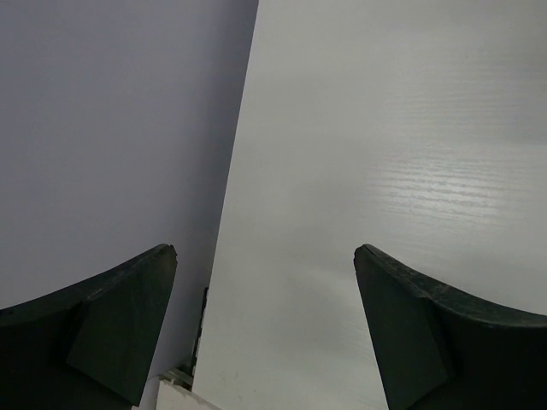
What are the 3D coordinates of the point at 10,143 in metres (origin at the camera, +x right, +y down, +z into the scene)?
(-0.152, -0.038, 0.190)

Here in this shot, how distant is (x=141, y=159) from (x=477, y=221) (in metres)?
0.242

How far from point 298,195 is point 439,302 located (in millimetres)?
193

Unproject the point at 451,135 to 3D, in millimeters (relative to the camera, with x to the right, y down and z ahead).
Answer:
(114, -48, 215)

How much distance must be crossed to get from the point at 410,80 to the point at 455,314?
0.673 ft

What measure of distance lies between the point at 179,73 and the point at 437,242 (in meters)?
0.239

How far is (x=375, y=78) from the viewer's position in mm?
242

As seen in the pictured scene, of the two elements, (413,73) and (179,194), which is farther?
(179,194)

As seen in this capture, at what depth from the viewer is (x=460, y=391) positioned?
6.7cm

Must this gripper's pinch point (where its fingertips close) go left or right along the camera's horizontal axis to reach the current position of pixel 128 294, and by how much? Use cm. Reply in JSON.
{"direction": "left", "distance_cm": 4.0}

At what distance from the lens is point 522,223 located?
0.193 meters

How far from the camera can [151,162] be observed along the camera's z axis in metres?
0.271

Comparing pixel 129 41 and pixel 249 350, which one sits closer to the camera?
pixel 129 41

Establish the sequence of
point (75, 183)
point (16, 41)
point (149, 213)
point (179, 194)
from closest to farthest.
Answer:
point (16, 41)
point (75, 183)
point (149, 213)
point (179, 194)

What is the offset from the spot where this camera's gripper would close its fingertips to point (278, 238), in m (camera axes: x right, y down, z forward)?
(0.008, 0.007, 0.124)

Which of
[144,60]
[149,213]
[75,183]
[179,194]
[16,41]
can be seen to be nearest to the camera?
[16,41]

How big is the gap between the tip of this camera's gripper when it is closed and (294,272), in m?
0.121

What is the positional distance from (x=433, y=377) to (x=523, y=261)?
16.0cm

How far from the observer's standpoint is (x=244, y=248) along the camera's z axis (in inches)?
11.37

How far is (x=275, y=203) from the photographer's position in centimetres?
27.7

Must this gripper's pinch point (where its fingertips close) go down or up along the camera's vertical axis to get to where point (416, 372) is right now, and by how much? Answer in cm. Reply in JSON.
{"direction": "down", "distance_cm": 2.5}

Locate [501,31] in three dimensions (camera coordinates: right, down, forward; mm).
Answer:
(140, -111, 205)

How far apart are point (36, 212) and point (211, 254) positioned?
0.553ft

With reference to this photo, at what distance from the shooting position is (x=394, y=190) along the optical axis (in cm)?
23.0

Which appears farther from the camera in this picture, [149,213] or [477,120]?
[149,213]

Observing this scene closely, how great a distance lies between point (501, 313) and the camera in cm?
6.7

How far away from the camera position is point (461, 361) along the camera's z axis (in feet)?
0.205
